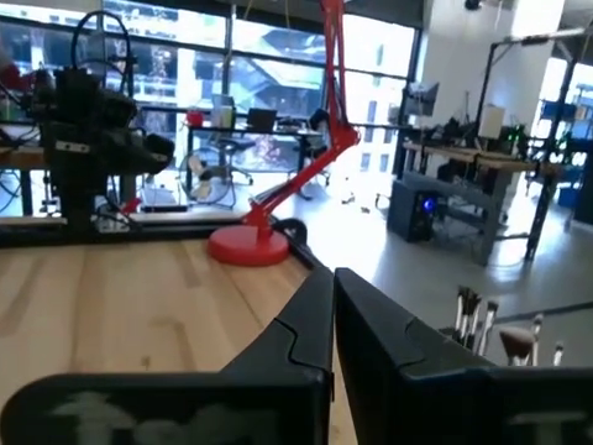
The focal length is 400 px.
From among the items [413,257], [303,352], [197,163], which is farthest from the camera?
[197,163]

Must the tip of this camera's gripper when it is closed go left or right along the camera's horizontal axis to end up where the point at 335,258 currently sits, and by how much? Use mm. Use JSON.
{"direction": "right", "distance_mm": 285}

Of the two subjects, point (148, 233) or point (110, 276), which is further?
point (148, 233)

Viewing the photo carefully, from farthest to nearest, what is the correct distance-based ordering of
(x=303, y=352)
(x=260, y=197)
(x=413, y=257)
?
(x=413, y=257) → (x=260, y=197) → (x=303, y=352)

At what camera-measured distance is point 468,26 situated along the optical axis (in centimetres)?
476.4

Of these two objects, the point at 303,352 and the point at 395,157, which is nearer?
the point at 303,352

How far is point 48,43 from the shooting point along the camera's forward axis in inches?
155.79

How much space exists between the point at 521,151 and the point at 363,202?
5.956 ft

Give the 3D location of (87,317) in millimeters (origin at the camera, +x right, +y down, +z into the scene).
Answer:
(-256, 115, 491)

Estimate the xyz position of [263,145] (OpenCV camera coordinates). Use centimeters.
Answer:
(-40.0, -94.0, 489.6)

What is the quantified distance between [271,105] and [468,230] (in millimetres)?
2825

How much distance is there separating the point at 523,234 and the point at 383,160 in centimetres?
231.5

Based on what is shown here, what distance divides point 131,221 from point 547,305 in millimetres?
2720

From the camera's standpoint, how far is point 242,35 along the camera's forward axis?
4832 millimetres

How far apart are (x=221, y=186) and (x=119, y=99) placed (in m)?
3.685

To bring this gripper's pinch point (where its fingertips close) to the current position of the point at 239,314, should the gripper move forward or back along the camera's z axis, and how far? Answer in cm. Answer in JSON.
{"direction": "forward", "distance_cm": 42.3}

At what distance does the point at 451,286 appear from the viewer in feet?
9.132

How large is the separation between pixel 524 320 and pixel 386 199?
8.212 feet

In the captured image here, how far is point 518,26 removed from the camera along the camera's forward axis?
4.619 metres

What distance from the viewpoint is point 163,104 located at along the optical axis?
4.731 meters

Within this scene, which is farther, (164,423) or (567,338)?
(567,338)

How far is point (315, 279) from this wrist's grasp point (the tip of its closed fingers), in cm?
1.6

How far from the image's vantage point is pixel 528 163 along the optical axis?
312.9 cm

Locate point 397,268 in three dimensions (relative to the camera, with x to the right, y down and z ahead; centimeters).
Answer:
(75.1, 34.5, 300.0)

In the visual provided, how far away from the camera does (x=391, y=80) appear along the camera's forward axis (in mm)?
5295

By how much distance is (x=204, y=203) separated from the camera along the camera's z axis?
393.1 cm

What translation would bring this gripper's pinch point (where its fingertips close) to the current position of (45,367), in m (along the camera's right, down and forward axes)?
(-0.259, 0.125, 0.287)
